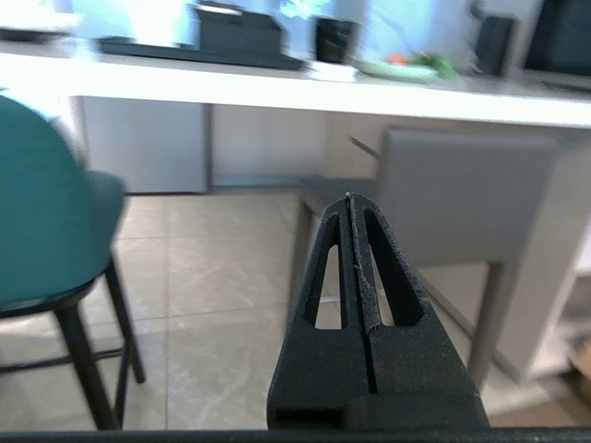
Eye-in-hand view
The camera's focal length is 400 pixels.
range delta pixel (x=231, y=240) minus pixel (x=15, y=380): 0.85 meters.
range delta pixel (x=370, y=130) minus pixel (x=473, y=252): 1.21 meters.
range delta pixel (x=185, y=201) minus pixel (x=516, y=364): 1.18 meters.
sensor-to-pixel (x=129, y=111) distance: 2.16 meters.
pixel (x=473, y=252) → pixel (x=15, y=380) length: 1.23 meters.
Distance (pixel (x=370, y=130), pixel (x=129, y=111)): 1.28 meters.
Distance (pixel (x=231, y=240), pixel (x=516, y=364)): 1.31 meters.
